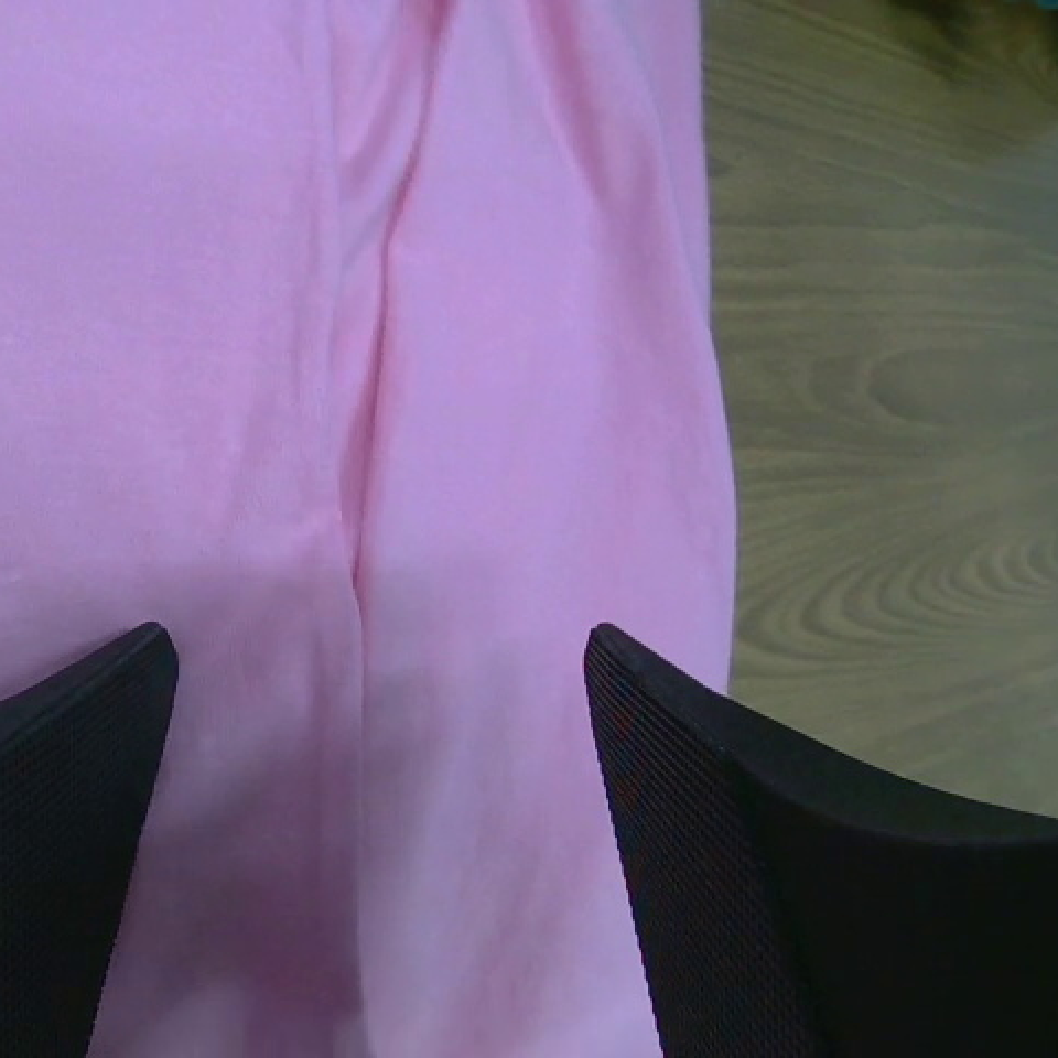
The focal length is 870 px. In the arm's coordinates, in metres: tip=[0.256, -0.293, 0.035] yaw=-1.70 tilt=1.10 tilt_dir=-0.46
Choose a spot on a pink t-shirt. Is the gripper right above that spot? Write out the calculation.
Pink t-shirt: pixel (267, 329)
Spot straight below the gripper: (333, 648)
Error right in the image ≈ -0.014 m
Error up in the image ≈ 0.060 m
Image right, in the arm's axes = (cos(yaw), sin(yaw)) = (cos(-1.70), sin(-1.70)) = (-0.129, -0.992)
Image up, in the arm's axes = (-sin(yaw), cos(yaw)) = (0.992, -0.129)
Move = error right * image right + error up * image up = -0.014 * (-0.129, -0.992) + 0.060 * (0.992, -0.129) = (0.061, 0.006) m
New position = tip + move = (0.256, -0.293) + (0.061, 0.006) = (0.317, -0.287) m
Length of the move = sqrt(0.061^2 + 0.006^2) = 0.061 m
Lined up (within 0.02 m)? 0.061 >= 0.02, so no
